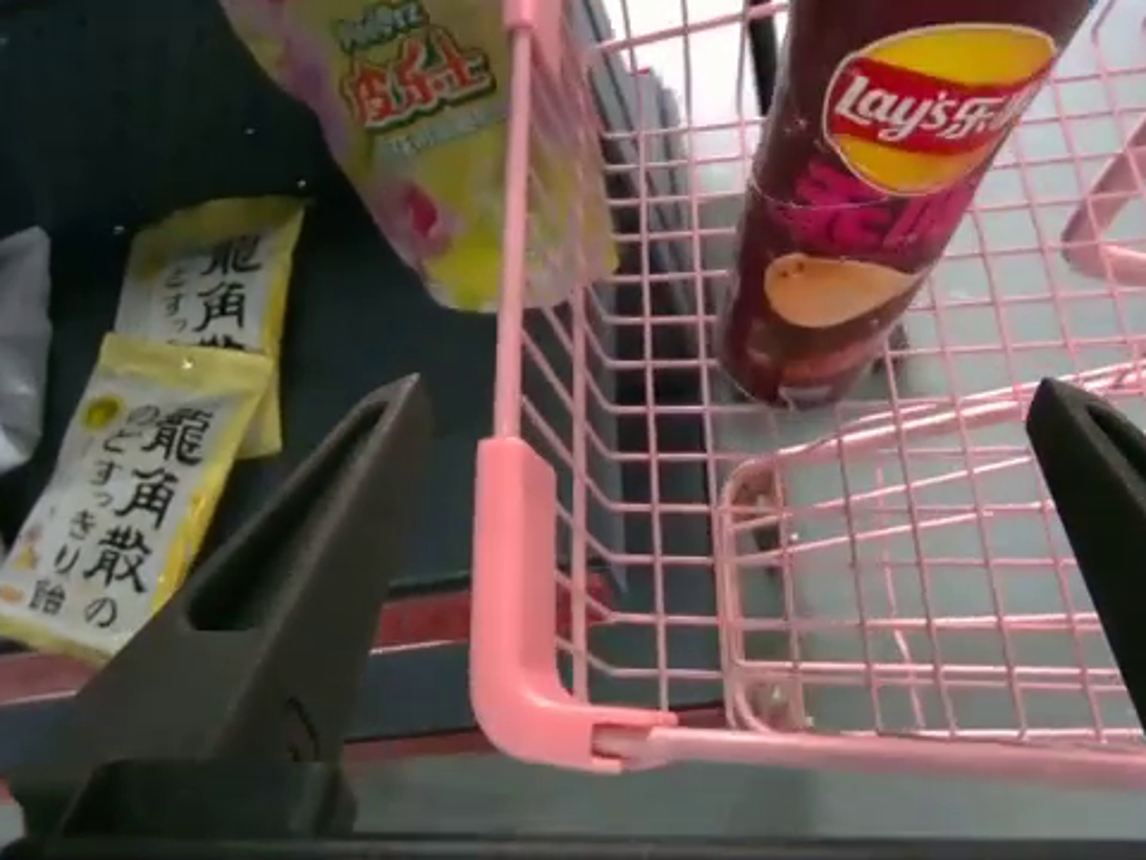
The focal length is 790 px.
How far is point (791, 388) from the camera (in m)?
0.299
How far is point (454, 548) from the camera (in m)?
0.426
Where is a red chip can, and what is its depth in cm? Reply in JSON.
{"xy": [915, 75], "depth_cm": 15.9}
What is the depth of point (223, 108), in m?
0.470
